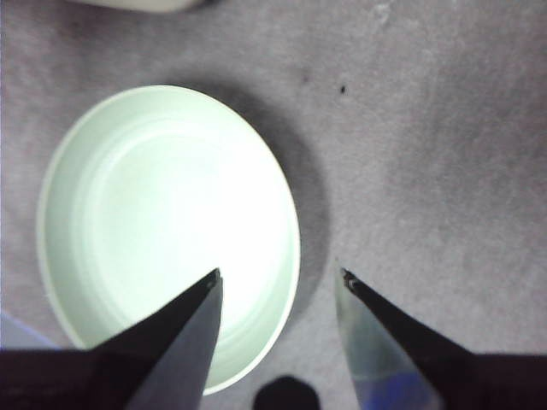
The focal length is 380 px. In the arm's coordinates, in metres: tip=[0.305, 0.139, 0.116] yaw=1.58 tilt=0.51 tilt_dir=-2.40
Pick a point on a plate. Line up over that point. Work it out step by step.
Plate: pixel (163, 222)
Spot straight below the gripper: (340, 247)
Offset right in the image ≈ -0.127 m
Offset up in the image ≈ 0.011 m
Image right, in the arm's axes = (cos(yaw), sin(yaw)) = (cos(1.58), sin(1.58)) = (-0.009, 1.000)
Image up, in the arm's axes = (-sin(yaw), cos(yaw)) = (-1.000, -0.009)
Move = offset right × image right + offset up × image up = -0.127 × (-0.009, 1.000) + 0.011 × (-1.000, -0.009) = (-0.010, -0.127) m
Target = tip + move = (0.305, 0.139) + (-0.010, -0.127) = (0.295, 0.012) m
Distance to move = √((-0.010)² + (-0.127)²) = 0.127 m
Lined up to begin with (within 0.02 m)? 0.127 ≥ 0.02, so no
